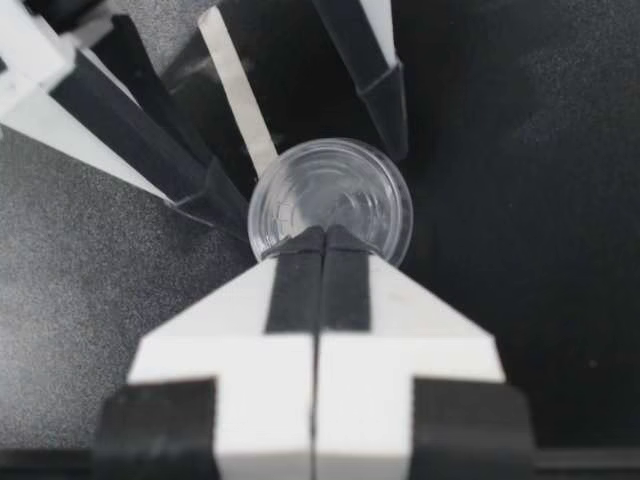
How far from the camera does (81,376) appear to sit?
0.748 ft

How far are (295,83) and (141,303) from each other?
9.3 cm

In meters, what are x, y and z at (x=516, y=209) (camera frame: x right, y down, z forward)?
(0.059, -0.012, 0.187)

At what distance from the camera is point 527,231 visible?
0.185 metres

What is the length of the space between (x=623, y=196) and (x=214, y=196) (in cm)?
11.4

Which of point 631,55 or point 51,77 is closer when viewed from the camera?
point 51,77

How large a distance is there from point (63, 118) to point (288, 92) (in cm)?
9.1

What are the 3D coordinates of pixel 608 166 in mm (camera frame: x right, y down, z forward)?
(83, -24, 180)

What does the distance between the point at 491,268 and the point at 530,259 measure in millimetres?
11

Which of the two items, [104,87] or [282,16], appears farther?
[282,16]

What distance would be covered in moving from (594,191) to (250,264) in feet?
0.354

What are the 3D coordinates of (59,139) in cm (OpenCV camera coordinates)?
(-5.8, -2.5, 14.3)

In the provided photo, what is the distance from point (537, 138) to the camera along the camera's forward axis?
0.615ft

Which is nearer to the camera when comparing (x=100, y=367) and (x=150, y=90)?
(x=150, y=90)

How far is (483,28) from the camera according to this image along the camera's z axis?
196 millimetres

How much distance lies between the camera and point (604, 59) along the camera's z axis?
0.184 metres

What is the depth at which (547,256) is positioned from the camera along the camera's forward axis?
0.600 ft

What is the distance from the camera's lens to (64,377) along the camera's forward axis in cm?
23.0

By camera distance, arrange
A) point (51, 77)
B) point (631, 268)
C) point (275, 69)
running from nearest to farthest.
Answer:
point (51, 77)
point (631, 268)
point (275, 69)

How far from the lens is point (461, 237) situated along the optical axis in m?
0.191

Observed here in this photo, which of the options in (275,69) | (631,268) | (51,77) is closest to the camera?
(51,77)

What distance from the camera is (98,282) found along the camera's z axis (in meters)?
0.230

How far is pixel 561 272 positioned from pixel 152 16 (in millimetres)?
169
